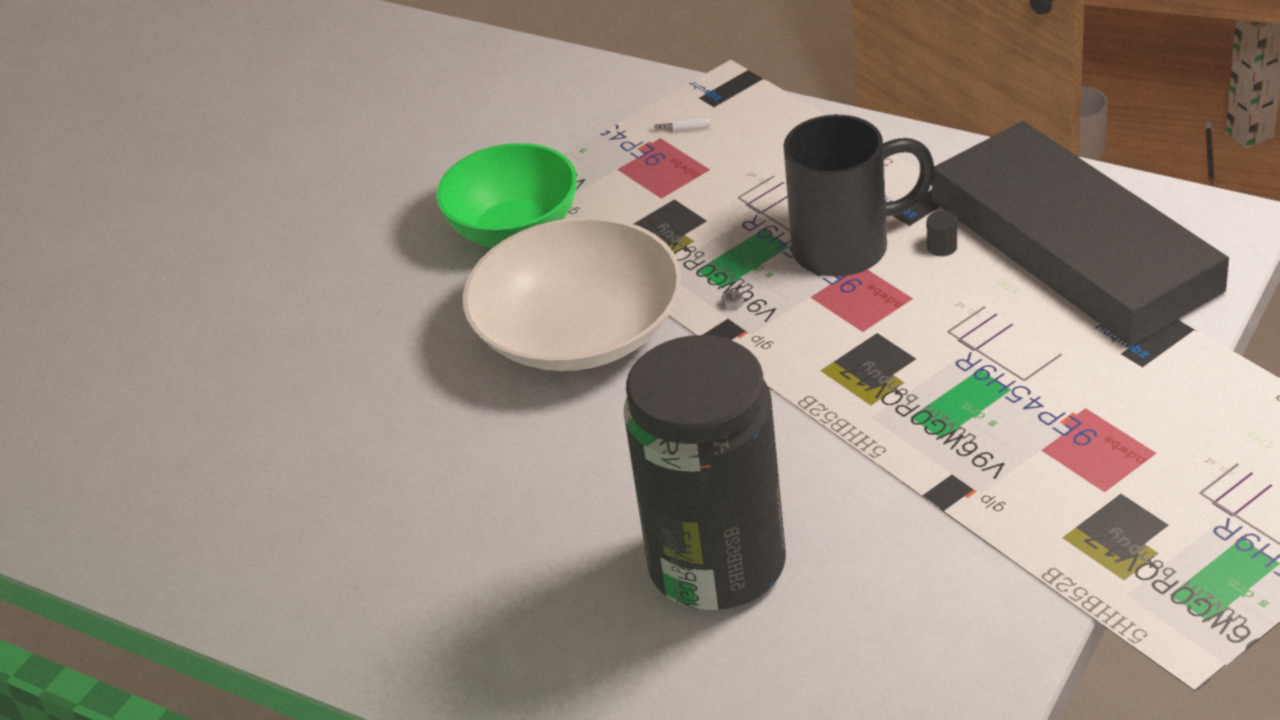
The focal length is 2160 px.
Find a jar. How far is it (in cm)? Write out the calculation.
Pixel: (705, 471)
Edges: (686, 336), (728, 608)
Size in pixels = √((728 − 686)² + (608 − 336)²) = 275 px
Physical size ≈ 16.2 cm
Distance from the camera = focal length × physical size ÷ size in pixels = 2160 × 16.2 ÷ 275 = 127.2 cm
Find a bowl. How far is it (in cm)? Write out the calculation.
Pixel: (506, 191)
Edges: (444, 215), (572, 164)
Size in pixels = √((572 − 444)² + (215 − 164)²) = 138 px
Physical size ≈ 9.7 cm
Distance from the camera = focal length × physical size ÷ size in pixels = 2160 × 9.7 ÷ 138 = 151.8 cm
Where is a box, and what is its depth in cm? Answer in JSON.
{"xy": [1080, 232], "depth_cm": 141.2}
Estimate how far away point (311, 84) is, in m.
1.698
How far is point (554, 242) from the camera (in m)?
1.473
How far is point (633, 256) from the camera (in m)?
1.460
